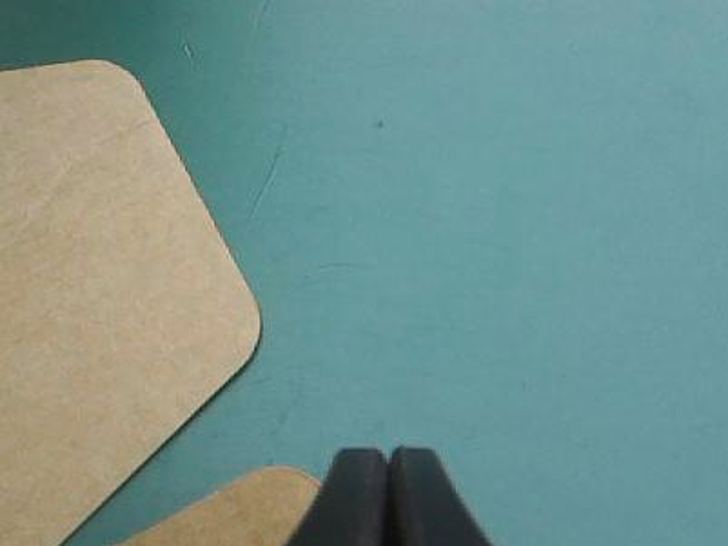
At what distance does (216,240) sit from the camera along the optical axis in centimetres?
29.7

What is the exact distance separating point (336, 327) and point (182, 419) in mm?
55

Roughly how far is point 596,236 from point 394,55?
0.098 meters

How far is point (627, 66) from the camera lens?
32.6cm

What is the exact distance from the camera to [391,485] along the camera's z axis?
10.5 centimetres

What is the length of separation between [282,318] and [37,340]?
0.076 metres

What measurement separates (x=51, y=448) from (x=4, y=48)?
0.146 metres

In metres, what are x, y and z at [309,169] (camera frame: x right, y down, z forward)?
(-0.019, -0.036, 0.308)

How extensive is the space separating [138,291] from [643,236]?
168 millimetres

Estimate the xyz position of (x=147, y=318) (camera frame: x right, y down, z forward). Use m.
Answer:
(-0.069, 0.014, 0.287)

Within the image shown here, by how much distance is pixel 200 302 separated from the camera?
0.948ft

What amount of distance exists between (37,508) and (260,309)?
0.288ft

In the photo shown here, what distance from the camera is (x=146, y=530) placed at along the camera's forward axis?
0.262 m

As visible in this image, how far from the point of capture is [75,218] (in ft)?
0.980

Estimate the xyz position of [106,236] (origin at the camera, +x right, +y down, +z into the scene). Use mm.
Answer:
(-85, -12, 297)

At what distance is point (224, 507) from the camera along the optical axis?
0.264 metres

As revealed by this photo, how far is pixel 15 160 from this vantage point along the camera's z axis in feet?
1.002

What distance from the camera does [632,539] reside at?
26.5 cm
